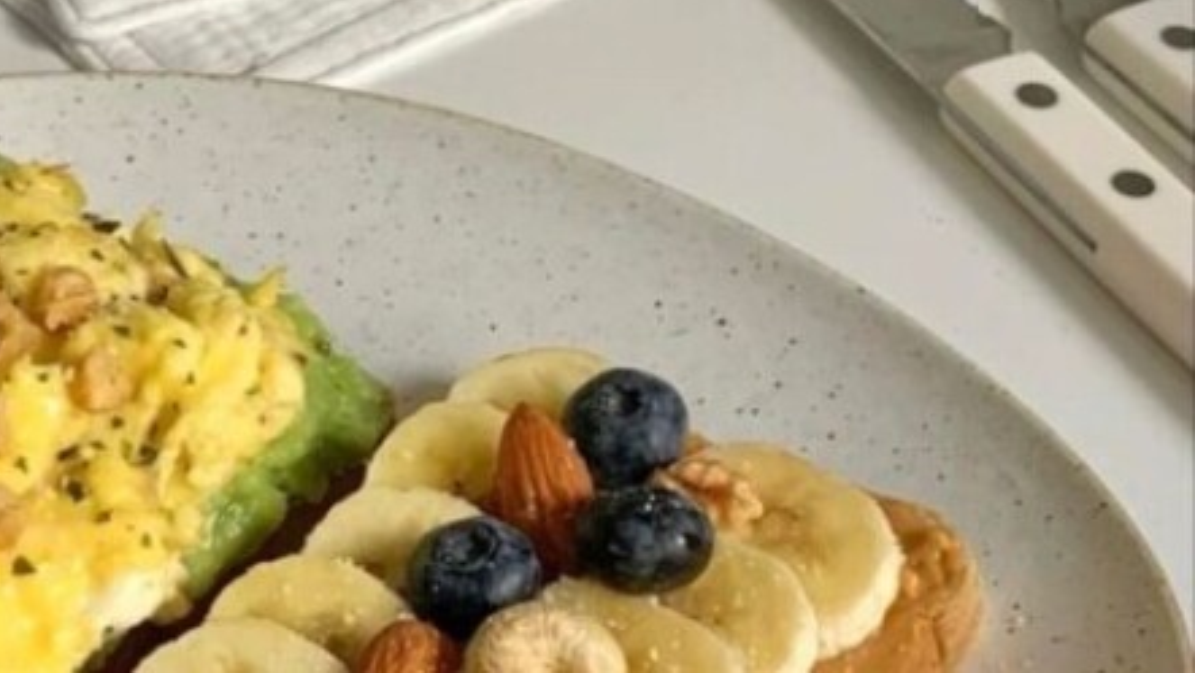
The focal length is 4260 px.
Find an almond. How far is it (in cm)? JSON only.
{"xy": [542, 485], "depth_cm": 55.7}
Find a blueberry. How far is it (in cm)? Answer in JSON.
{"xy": [471, 574], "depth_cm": 54.1}
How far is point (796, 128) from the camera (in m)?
0.666
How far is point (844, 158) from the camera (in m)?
0.660
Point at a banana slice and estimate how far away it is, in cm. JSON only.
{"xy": [820, 539], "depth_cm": 56.2}
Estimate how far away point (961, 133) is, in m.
0.657
